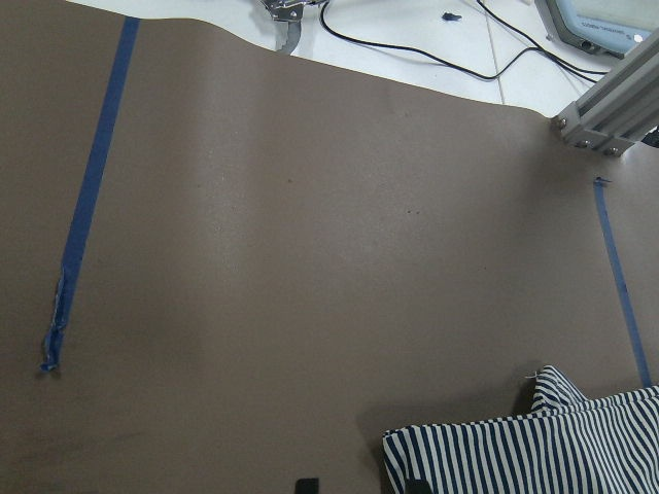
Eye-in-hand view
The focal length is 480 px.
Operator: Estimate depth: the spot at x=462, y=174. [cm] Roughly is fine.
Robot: Approx. 38 cm
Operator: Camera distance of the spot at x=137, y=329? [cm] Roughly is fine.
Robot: Approx. 26 cm
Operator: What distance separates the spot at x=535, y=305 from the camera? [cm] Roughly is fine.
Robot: Approx. 35 cm
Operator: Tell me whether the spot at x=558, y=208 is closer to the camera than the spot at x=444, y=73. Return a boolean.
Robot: True
